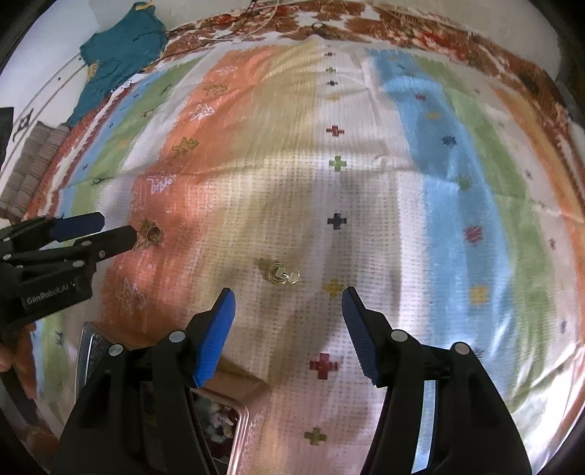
How far do you reckon the spot at pixel (389, 309) is from the spot at pixel (114, 202), in cm? That's roughly 32.2 cm.
Range to the spot at pixel (132, 308), in cm? 17.3 cm.
am i right that the spot at pixel (114, 202) is further from camera than the spot at pixel (389, 309) Yep
How far from the camera would you say the spot at pixel (427, 250) is, in cm? Depth: 16.6 cm.
distance from the spot at pixel (427, 250) to the spot at pixel (242, 349), in cm? Straight line: 17.1 cm.
